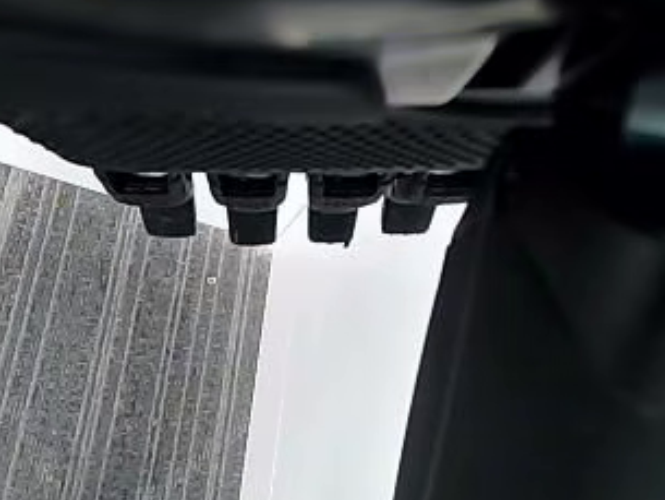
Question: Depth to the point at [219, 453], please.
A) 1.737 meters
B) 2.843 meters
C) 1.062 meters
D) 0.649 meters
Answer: D

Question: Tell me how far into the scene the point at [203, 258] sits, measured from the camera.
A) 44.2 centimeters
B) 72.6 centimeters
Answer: B

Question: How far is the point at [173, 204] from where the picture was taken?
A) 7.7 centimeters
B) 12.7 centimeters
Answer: B

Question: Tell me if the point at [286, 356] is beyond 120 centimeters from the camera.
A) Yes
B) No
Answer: B

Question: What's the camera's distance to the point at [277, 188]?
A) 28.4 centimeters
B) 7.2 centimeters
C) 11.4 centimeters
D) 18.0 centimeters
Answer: C

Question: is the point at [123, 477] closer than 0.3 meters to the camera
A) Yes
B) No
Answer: B

